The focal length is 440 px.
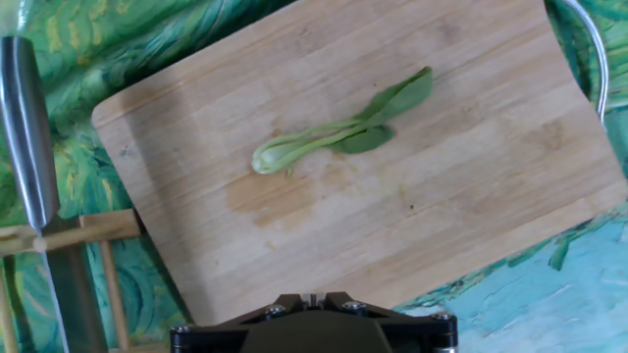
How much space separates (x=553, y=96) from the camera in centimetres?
31.4

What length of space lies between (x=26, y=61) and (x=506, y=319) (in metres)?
0.376

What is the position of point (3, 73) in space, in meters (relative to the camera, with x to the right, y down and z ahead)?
(-0.185, -0.065, 0.260)

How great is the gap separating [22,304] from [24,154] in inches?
6.80

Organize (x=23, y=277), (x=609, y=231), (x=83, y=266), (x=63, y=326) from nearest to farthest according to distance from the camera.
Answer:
1. (x=63, y=326)
2. (x=83, y=266)
3. (x=609, y=231)
4. (x=23, y=277)

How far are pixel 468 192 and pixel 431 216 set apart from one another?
3.2cm

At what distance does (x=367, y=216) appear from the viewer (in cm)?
32.7

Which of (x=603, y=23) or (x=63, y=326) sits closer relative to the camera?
(x=63, y=326)

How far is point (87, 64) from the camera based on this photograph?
33.4 cm

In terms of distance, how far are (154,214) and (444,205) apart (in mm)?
217

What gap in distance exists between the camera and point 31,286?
0.364 meters

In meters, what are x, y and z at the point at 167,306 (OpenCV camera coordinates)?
(-0.121, 0.100, 0.358)

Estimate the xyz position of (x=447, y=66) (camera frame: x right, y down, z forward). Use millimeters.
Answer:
(92, -83, 316)

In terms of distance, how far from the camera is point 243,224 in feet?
1.091

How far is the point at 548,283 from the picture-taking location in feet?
1.116

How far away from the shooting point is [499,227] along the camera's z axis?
1.060 ft

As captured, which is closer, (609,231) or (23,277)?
(609,231)

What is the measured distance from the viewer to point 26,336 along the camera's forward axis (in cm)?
36.7

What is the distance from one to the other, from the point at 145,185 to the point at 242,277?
0.101 metres

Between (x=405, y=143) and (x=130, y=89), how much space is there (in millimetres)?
207

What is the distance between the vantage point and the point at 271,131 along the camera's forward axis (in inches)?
12.83

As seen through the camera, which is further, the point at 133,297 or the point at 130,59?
the point at 133,297

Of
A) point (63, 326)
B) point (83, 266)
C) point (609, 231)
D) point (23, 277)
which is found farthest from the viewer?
point (23, 277)
